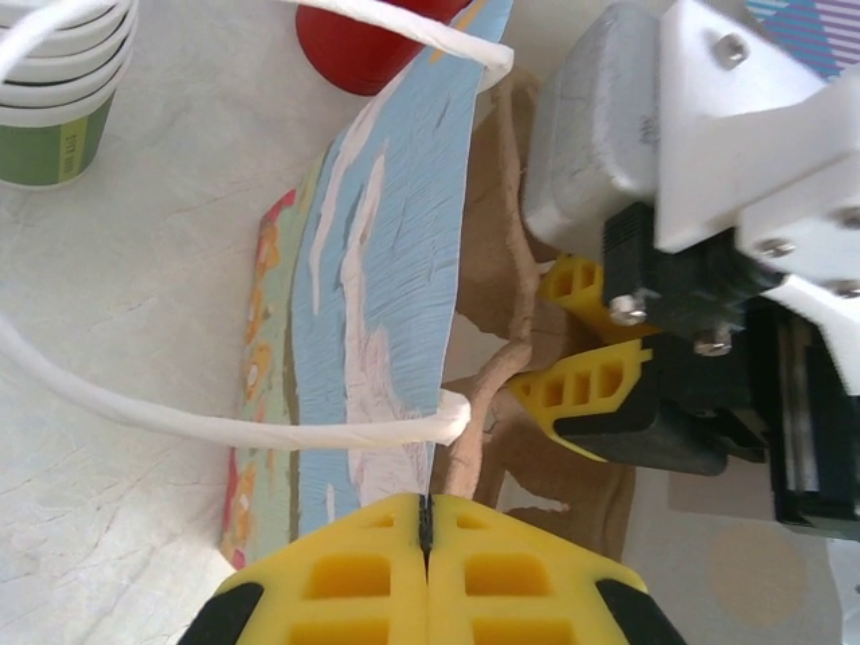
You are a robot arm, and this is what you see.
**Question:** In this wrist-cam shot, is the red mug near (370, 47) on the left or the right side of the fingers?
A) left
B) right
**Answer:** A

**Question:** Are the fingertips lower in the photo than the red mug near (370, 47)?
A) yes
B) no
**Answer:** A

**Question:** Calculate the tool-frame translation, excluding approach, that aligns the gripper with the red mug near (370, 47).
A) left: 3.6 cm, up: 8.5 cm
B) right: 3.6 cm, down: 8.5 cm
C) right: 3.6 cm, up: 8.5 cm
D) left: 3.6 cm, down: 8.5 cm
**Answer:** A

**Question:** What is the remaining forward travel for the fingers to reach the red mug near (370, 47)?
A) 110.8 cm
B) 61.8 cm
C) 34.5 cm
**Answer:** C

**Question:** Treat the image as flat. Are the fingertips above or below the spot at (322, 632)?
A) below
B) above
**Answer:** B

